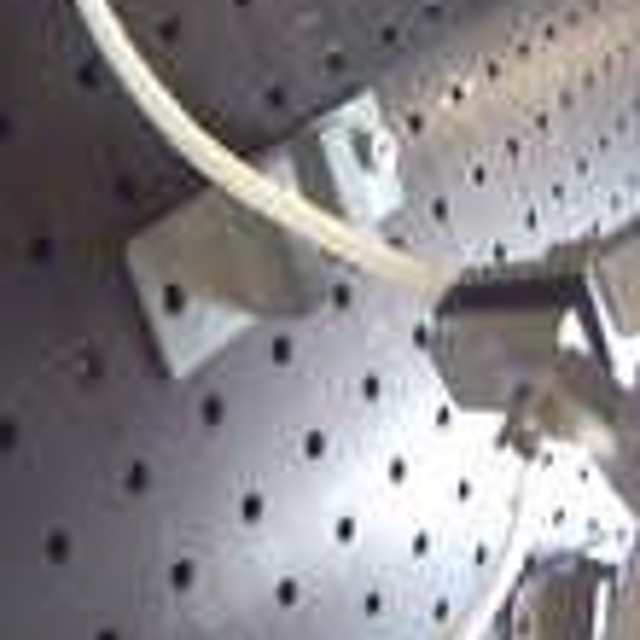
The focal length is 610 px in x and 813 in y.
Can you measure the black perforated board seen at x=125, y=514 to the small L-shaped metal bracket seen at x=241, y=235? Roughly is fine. 0.06 metres.
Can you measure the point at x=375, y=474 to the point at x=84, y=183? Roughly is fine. 0.11 metres.
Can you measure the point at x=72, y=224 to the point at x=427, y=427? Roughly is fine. 0.13 metres.
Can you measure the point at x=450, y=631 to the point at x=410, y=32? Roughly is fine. 0.16 metres.
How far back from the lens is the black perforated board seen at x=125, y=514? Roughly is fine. 0.15 metres.
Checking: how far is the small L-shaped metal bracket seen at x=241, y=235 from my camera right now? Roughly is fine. 0.15 metres.
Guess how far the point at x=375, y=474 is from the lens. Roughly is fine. 0.19 metres.
